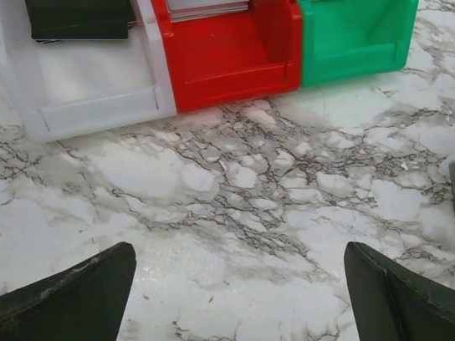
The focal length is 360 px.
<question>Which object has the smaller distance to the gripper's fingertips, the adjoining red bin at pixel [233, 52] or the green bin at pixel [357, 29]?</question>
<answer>adjoining red bin</answer>
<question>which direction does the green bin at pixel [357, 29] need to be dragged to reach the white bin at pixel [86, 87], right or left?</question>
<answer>left</answer>
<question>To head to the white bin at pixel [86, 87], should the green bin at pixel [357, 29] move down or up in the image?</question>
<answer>down</answer>
